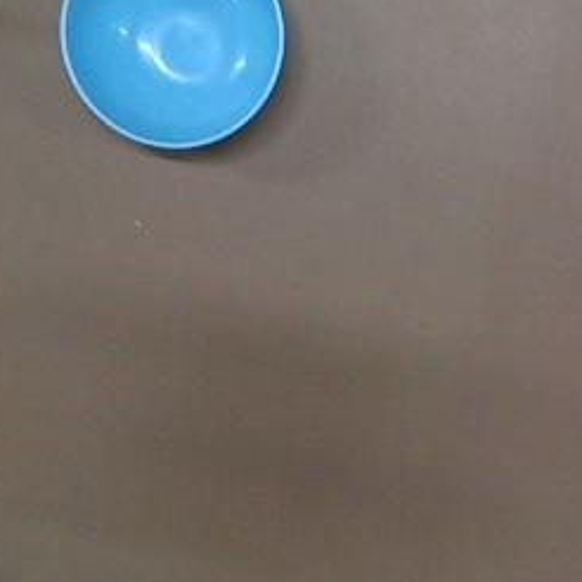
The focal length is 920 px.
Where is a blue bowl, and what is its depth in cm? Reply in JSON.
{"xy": [171, 22], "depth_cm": 58.2}
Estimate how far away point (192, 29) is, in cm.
58.4
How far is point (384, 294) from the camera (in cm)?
62.8
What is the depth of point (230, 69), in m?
0.587
